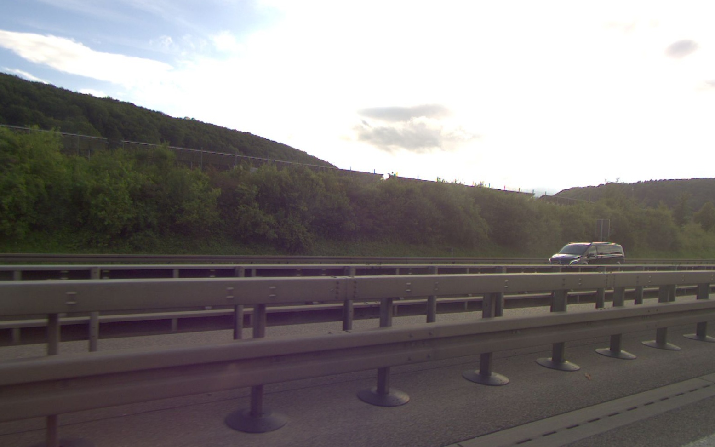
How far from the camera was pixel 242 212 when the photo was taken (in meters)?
25.6

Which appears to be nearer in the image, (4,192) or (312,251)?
(4,192)

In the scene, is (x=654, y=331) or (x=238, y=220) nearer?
(x=654, y=331)

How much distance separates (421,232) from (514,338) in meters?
30.2

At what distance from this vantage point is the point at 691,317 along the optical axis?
7.97 meters

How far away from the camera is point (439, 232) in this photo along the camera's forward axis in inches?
1395

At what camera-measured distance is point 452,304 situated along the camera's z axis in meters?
6.59

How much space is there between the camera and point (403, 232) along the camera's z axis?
112 feet

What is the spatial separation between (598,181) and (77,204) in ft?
202

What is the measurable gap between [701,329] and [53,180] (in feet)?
82.9

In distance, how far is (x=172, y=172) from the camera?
83.3 feet

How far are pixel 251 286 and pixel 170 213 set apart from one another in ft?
79.3

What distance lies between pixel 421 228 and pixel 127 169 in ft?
69.0

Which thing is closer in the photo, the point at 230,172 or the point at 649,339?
the point at 649,339

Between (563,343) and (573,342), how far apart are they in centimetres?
79

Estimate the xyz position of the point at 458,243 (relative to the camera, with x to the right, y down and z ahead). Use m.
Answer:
(8.08, 1.57, 36.72)

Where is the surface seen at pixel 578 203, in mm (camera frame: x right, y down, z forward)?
(24045, -2078, 50663)

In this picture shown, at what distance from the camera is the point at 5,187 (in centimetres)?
2020

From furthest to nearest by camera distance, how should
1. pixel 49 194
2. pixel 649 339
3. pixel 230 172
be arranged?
pixel 230 172, pixel 49 194, pixel 649 339

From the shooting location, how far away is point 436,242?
35208 mm

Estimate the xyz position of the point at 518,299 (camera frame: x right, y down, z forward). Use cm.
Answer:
(261, 118, 742)

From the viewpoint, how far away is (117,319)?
4147mm

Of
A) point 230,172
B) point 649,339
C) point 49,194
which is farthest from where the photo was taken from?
point 230,172
